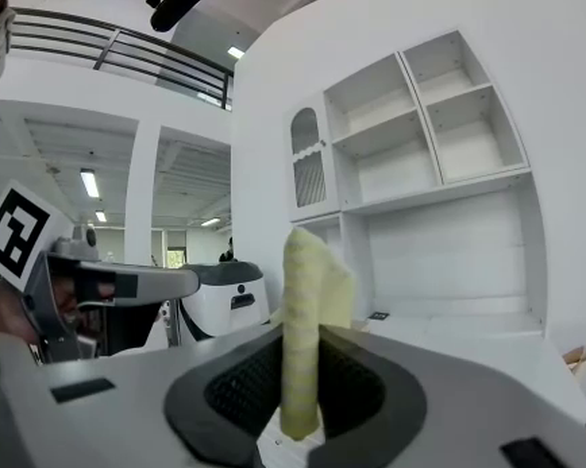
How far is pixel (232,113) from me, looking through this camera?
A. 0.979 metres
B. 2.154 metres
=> B
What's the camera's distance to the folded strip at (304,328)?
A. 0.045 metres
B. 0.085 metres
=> B
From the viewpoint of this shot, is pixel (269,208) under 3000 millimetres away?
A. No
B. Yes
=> B
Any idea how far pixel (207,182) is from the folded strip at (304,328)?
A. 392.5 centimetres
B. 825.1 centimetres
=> A
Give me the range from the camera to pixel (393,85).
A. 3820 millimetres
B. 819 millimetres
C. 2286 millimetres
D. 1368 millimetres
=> B
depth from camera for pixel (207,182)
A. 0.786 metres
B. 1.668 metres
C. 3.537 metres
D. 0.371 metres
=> C
